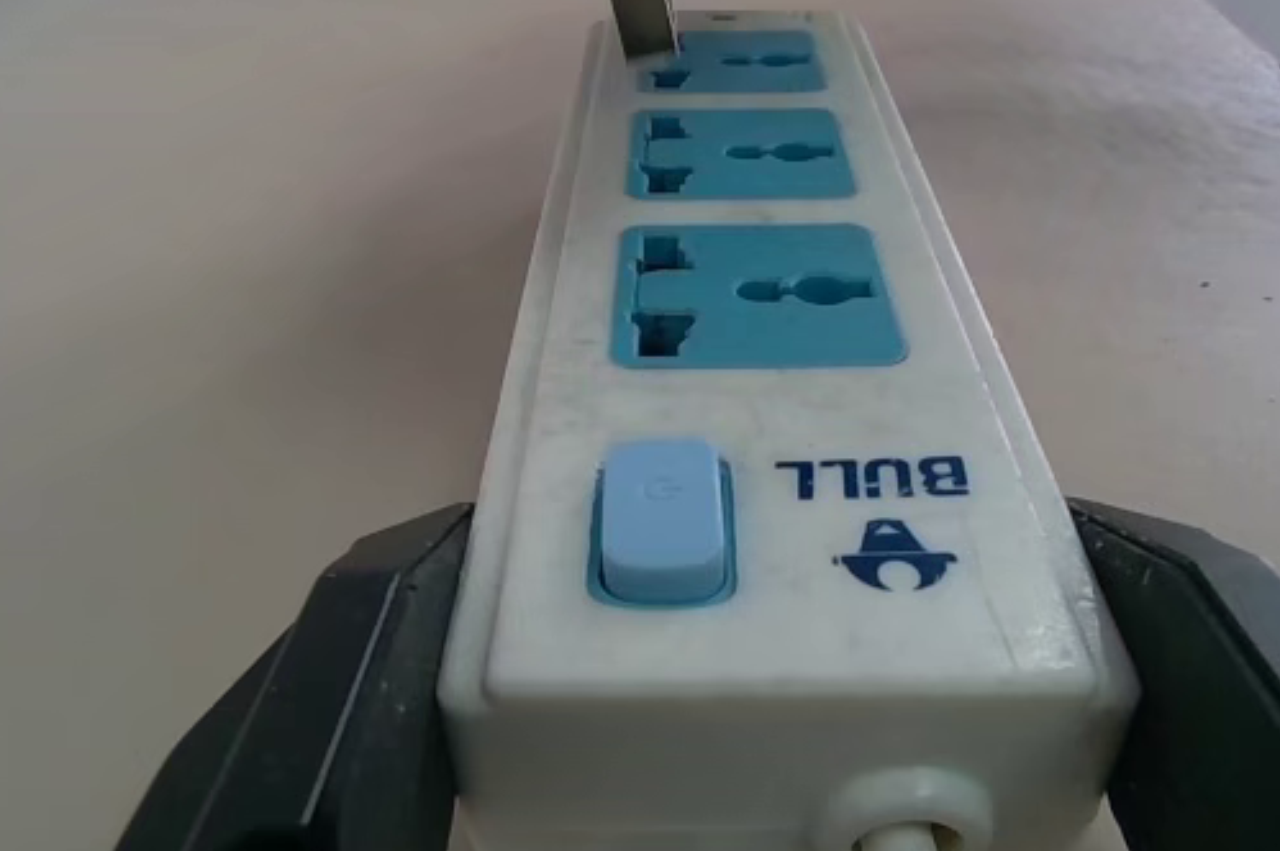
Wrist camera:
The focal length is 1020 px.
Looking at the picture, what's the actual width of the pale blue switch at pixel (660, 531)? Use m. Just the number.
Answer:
0.010
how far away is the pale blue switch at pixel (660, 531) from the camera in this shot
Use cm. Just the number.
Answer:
8.5
